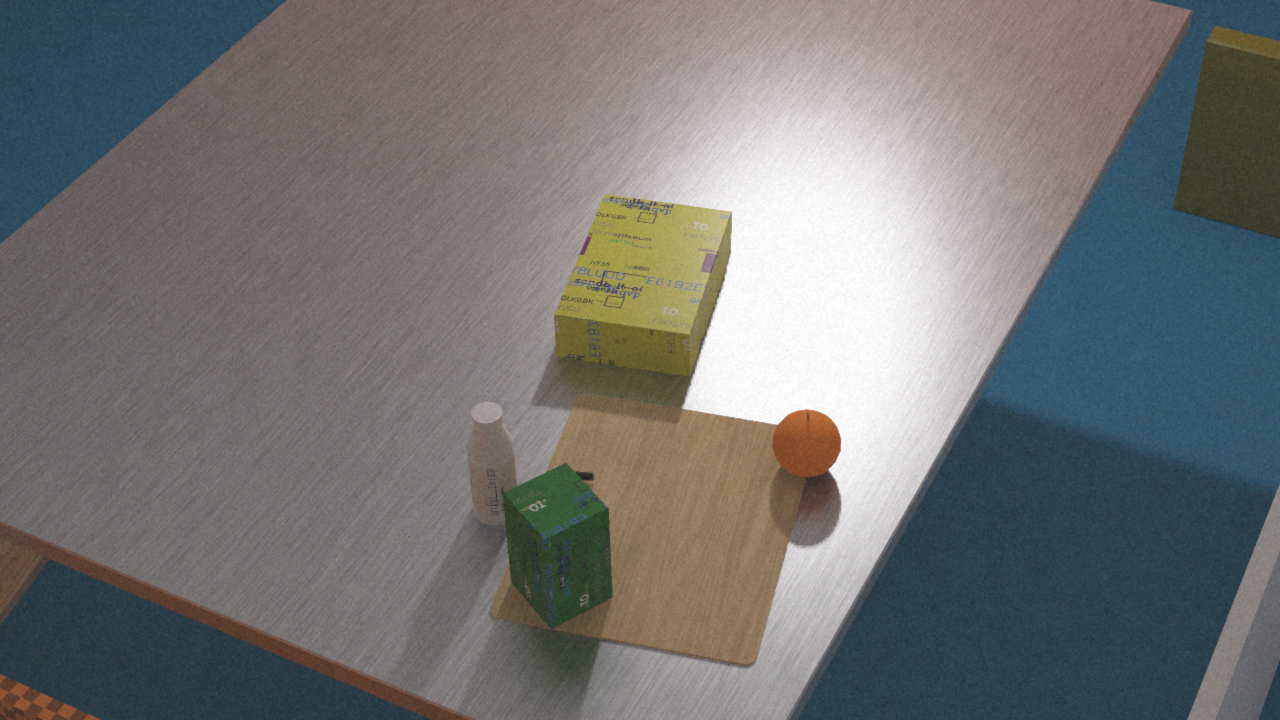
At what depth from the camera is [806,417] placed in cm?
202.2

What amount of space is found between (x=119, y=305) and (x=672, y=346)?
63.7cm

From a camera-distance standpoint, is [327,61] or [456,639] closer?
[456,639]

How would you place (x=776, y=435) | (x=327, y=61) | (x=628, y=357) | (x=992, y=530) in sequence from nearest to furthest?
(x=776, y=435) < (x=628, y=357) < (x=327, y=61) < (x=992, y=530)

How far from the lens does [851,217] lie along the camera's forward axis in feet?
7.761

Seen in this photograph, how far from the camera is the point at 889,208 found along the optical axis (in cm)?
237.7

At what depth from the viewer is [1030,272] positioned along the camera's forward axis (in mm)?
2285

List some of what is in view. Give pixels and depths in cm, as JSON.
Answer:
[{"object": "bottle", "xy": [490, 462], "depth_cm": 195.2}]

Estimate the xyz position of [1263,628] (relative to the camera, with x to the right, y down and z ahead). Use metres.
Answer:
(0.599, 0.258, 1.938)

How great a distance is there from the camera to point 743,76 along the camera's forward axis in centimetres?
258.5

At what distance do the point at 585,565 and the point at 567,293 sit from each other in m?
0.400

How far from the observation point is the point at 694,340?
2.161 m

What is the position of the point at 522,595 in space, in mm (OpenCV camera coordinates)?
(-113, 226, 1938)

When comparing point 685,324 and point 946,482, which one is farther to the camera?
point 946,482

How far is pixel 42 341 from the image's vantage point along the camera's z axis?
87.86 inches

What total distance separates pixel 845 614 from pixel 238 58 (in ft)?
3.946

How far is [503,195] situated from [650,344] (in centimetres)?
36.2

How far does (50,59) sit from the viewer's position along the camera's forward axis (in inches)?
156.01
